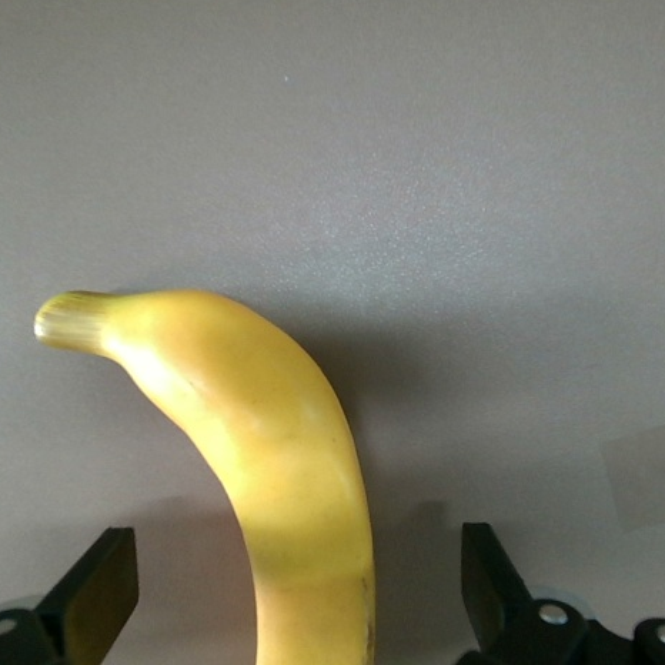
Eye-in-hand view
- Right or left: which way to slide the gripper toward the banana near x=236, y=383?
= left
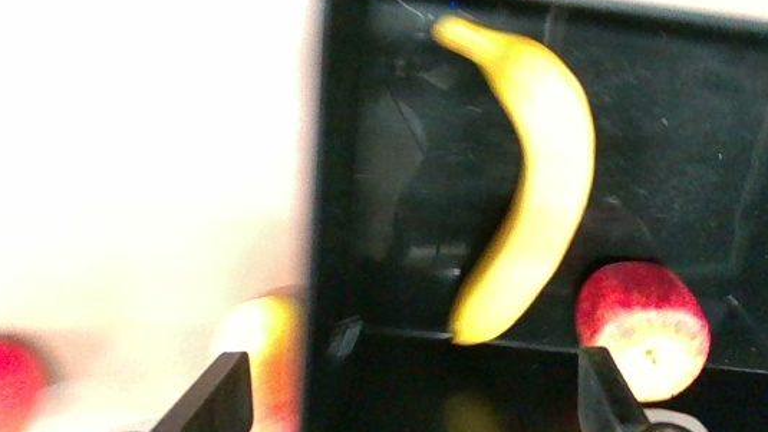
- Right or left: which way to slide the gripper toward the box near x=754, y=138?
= right
